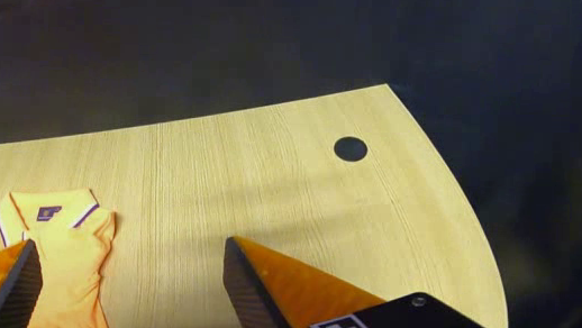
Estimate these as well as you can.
far object the collar near (x=48, y=210) vs point (x=165, y=112) - Point (x=165, y=112).
Distance (point (x=82, y=205), the collar near (x=48, y=210)) - 2.3 inches.
Euclidean distance point (x=16, y=35) to point (x=406, y=211) - 24.4 inches.
point (x=406, y=211) z distance from camera - 18.9 inches.
estimated depth of point (x=16, y=35) - 14.4 inches.
point (x=165, y=112) distance from point (x=271, y=202) - 10.3 inches.
